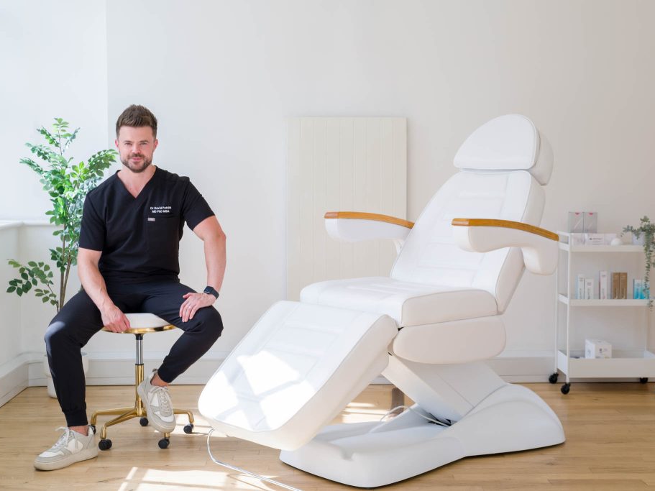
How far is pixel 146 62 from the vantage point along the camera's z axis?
11.7ft

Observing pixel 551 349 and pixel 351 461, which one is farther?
pixel 551 349

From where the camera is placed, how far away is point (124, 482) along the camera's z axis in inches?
91.3

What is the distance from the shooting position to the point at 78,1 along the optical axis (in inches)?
148

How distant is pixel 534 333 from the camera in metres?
3.70

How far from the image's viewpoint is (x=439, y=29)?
11.8 ft

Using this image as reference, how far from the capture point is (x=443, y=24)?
11.8 ft

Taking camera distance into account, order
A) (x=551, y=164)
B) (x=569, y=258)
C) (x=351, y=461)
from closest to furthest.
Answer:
(x=351, y=461)
(x=551, y=164)
(x=569, y=258)

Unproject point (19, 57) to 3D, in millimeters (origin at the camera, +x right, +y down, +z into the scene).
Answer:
(-1539, -936, 3746)

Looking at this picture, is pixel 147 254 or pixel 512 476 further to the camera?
pixel 147 254

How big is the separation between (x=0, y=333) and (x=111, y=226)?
3.39 feet

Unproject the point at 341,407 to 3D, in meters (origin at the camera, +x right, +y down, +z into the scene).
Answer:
(0.04, 0.46, 2.09)

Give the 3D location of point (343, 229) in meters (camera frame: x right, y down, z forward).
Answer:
(0.06, -0.06, 2.68)

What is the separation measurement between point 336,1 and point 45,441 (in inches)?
91.7

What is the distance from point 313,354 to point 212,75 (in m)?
1.87

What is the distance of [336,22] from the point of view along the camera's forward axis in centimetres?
360

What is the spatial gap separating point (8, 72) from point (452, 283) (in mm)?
2532

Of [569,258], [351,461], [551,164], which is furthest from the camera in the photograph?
[569,258]

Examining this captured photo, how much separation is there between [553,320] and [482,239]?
1628 millimetres

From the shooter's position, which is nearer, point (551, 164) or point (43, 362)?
point (551, 164)

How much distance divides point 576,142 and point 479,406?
5.54ft

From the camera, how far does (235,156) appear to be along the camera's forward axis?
3613 millimetres

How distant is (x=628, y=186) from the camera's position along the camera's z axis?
12.1ft
